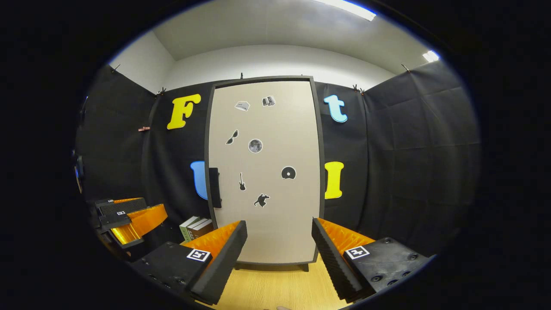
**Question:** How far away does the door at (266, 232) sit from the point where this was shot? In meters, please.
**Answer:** 0.411 meters

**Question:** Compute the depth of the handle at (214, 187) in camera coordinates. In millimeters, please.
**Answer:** 412 millimeters

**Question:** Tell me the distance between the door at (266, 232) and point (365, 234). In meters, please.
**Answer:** 1.127 meters

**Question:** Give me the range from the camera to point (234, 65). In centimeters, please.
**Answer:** 97.9 centimeters

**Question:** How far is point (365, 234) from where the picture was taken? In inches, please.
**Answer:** 35.7 inches

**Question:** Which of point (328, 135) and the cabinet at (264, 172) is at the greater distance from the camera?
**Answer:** point (328, 135)

